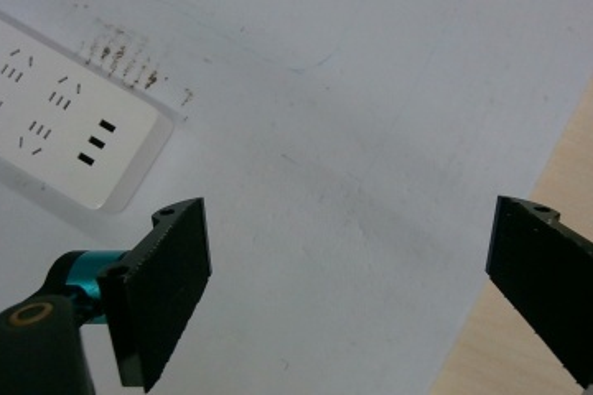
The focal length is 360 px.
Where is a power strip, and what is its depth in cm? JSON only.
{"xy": [48, 116], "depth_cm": 25.4}
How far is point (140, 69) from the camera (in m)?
0.287
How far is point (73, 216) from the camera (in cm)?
27.5
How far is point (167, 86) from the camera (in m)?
0.286
